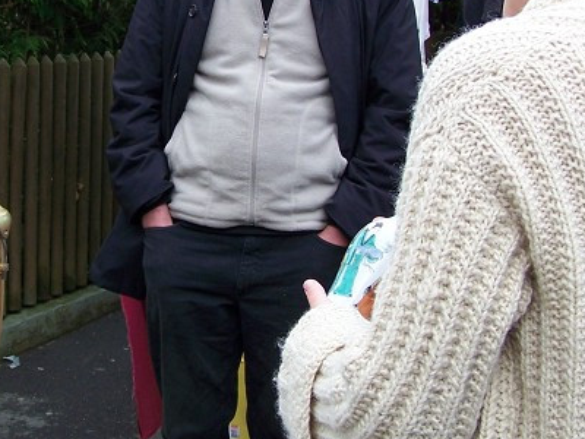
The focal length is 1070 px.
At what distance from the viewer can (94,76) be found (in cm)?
540

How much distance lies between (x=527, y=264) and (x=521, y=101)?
17 cm

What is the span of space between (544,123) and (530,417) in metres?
0.32

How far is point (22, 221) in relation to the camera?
5.04 metres

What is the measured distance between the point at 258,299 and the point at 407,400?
4.64 ft

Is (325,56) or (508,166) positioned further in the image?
(325,56)

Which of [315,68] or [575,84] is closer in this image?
[575,84]

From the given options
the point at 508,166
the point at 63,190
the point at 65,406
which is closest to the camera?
the point at 508,166

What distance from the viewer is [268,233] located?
2.58m

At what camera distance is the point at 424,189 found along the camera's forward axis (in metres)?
1.17

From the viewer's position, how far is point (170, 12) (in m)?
2.64

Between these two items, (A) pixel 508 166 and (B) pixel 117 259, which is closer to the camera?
(A) pixel 508 166

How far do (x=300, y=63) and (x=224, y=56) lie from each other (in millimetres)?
187

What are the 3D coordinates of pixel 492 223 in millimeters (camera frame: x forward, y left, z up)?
(1141, -203, -2)

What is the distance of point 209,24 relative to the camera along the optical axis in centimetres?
261

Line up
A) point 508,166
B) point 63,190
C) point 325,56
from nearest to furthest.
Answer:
point 508,166 < point 325,56 < point 63,190

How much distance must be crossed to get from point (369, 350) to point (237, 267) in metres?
1.37

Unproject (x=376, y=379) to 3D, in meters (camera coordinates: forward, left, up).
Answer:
(1.21, -0.09, -0.17)

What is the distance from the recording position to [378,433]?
4.05 feet

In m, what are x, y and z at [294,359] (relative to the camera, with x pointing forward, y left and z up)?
(1.36, 0.00, -0.17)

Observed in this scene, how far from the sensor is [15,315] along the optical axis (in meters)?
5.03

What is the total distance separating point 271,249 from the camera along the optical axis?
258cm

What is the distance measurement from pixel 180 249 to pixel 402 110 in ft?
2.09
